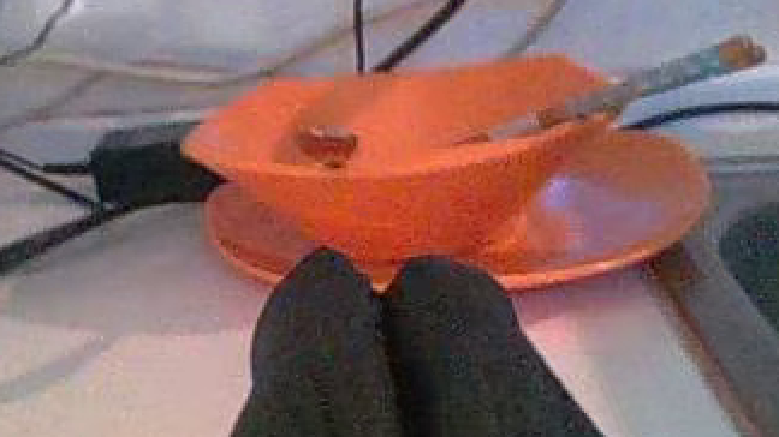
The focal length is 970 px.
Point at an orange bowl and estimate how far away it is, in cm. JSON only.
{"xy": [417, 193], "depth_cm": 35.5}
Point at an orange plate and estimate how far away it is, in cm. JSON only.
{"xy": [628, 193], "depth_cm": 44.3}
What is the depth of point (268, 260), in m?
0.410
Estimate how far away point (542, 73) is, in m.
0.463
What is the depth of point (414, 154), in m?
0.478
